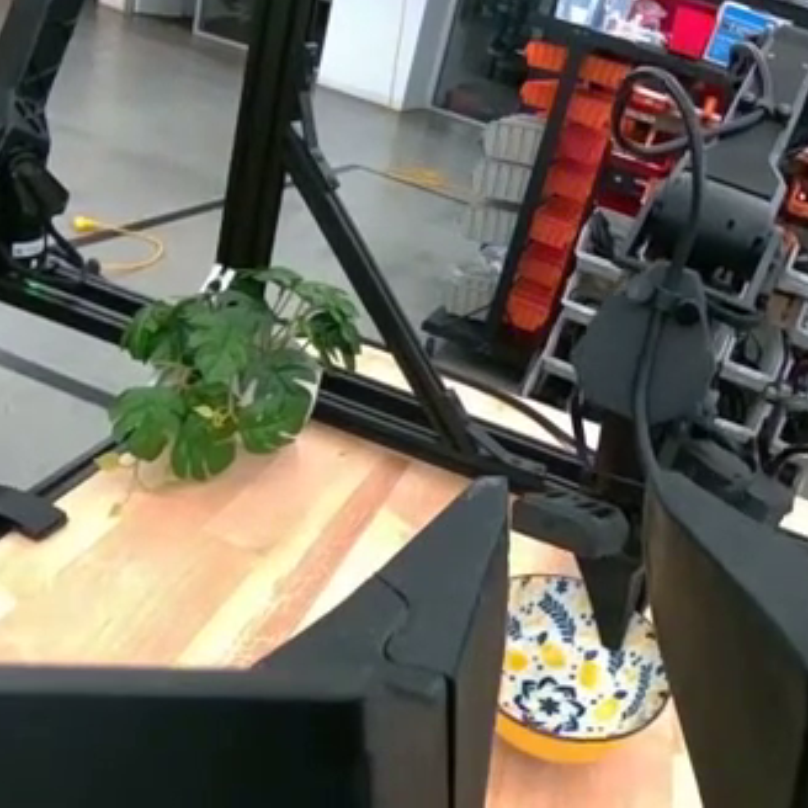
L/R offset to the small round floral-patterned bowl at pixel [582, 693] from the tips? Say it as you would aloud.
Answer: Right: four centimetres.
After going 37 centimetres forward, am I still short of the small round floral-patterned bowl? Return a boolean.
Answer: False
Gripper vs the small round floral-patterned bowl in the camera picture: move up or move down to point straight at it?
Answer: Down.
